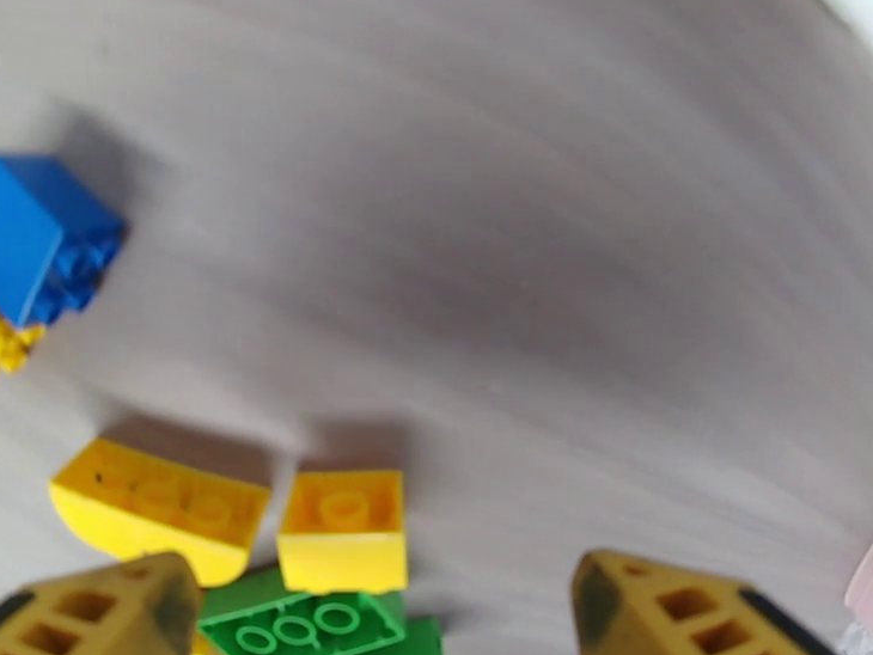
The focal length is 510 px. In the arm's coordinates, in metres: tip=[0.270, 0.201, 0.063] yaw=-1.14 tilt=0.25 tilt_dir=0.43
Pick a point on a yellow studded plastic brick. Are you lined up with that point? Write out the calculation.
Yellow studded plastic brick: pixel (342, 528)
Going straight down, the gripper lands at: (401, 498)
Offset right in the picture ≈ -0.015 m
Offset up in the picture ≈ -0.004 m
Picture right, in the arm's axes = (cos(yaw), sin(yaw)) = (cos(-1.14), sin(-1.14)) = (0.418, -0.909)
Picture up, in the arm's axes = (-sin(yaw), cos(yaw)) = (0.909, 0.418)
Move = offset right · picture right + offset up · picture up = -0.015 · (0.418, -0.909) + (-0.004) · (0.909, 0.418) = (-0.010, 0.012) m
Goal = tip + move = (0.270, 0.201) + (-0.010, 0.012) = (0.260, 0.213) m
Distance to move = √((-0.010)² + 0.012²) = 0.016 m
Lined up (within 0.02 m)? 0.016 < 0.02, so yes
